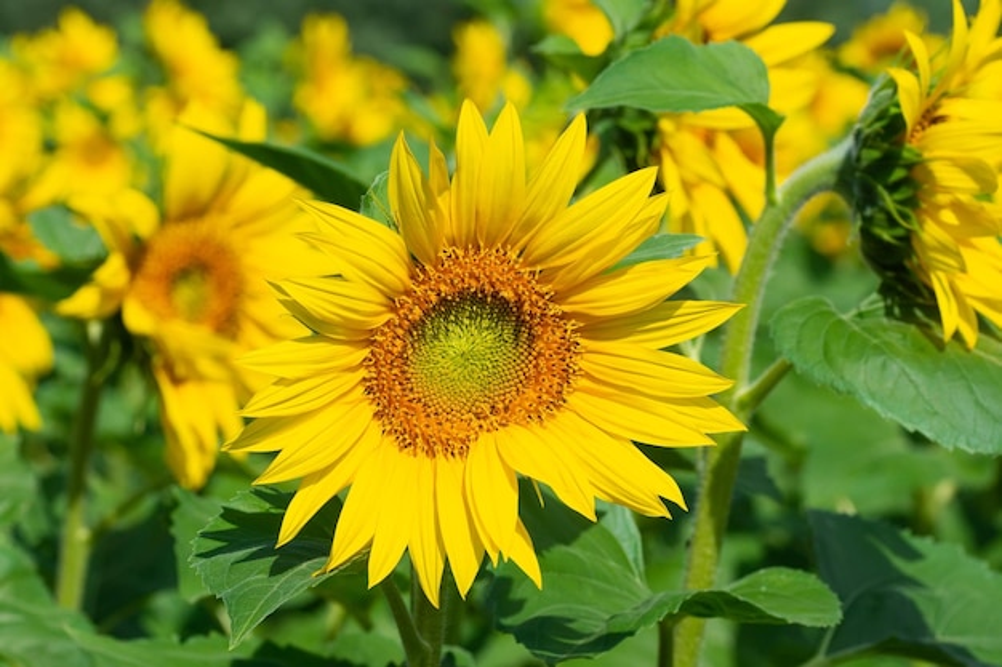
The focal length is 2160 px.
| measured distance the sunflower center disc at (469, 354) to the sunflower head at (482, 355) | 5 mm. |
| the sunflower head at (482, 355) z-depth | 876 mm. |
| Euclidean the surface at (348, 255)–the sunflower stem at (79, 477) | 465 mm. |
